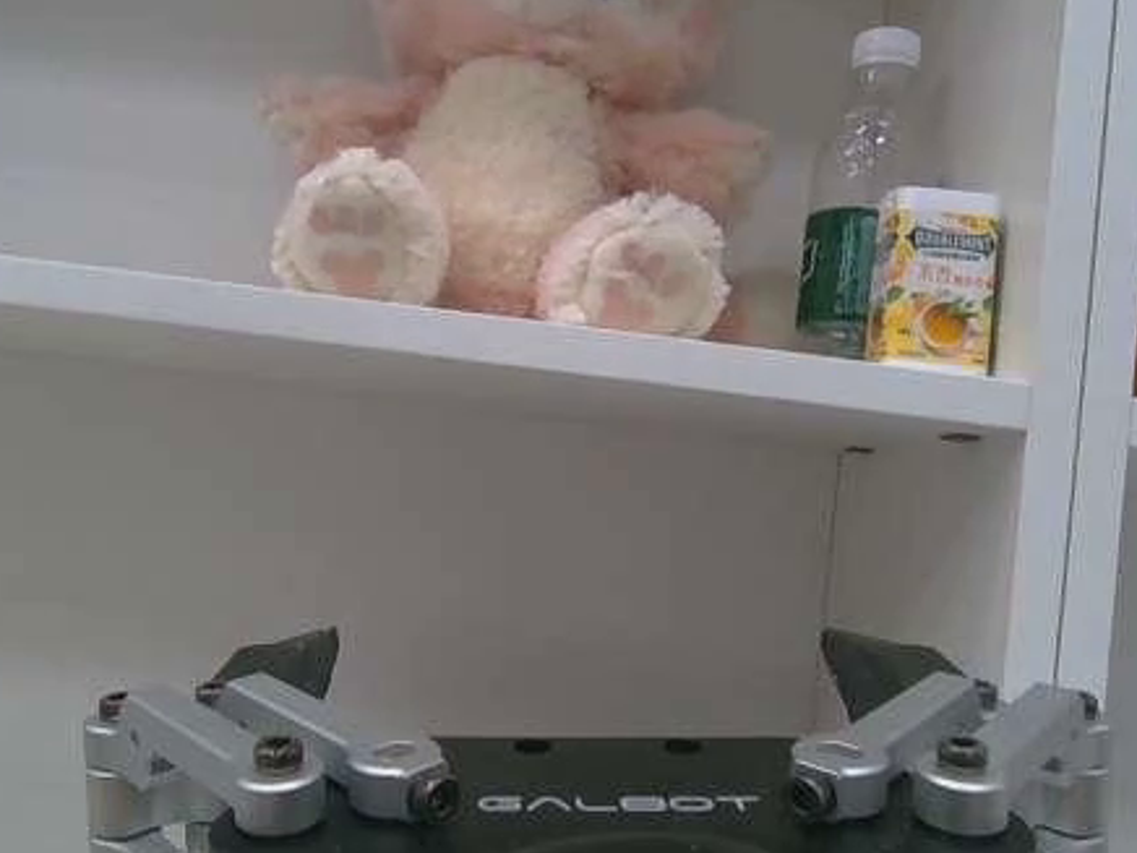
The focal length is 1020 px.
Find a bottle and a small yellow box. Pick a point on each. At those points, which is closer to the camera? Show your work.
Bottle: pixel (854, 170), depth ≈ 48.2 cm
Small yellow box: pixel (937, 236), depth ≈ 41.3 cm
Depths: 41.3 < 48.2
Closer: small yellow box
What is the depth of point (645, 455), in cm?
61.0
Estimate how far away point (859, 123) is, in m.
0.49
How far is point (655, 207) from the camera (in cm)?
40.6
